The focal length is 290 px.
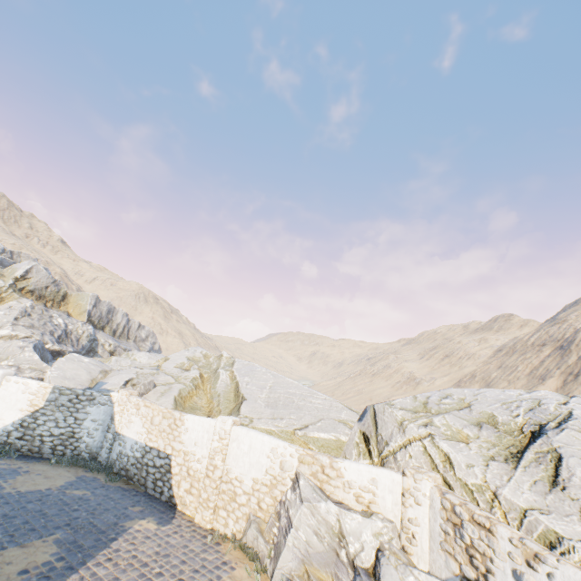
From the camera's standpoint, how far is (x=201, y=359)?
2477cm

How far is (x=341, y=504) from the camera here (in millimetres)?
7645

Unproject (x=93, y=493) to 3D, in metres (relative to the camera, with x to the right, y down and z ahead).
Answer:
(-6.97, 7.20, 10.30)

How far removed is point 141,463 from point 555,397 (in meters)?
17.4

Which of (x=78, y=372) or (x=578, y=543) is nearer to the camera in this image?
(x=578, y=543)

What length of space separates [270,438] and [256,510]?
199cm

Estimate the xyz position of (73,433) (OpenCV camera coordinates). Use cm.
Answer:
(-983, 649, 1320)

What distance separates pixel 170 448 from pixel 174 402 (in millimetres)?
4639

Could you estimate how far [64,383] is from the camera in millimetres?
15352

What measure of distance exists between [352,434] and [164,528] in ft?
21.8

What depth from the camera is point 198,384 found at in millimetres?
18781

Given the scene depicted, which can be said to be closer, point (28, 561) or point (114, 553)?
point (28, 561)

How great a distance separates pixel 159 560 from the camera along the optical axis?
24.3ft

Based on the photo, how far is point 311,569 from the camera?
7.12 metres

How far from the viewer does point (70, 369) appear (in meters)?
16.7

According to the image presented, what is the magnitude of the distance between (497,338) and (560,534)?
88.8 m

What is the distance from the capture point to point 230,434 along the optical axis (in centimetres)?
1012

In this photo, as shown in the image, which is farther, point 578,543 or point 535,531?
point 535,531

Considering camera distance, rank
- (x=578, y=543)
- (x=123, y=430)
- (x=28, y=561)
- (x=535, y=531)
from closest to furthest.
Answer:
(x=578, y=543) < (x=535, y=531) < (x=28, y=561) < (x=123, y=430)

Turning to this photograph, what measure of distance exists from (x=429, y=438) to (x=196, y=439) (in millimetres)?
7977

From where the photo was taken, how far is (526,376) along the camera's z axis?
42875 millimetres

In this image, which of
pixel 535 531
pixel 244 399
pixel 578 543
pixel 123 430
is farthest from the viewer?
pixel 244 399

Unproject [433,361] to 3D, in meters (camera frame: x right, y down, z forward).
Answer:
(37.84, 18.86, 76.88)
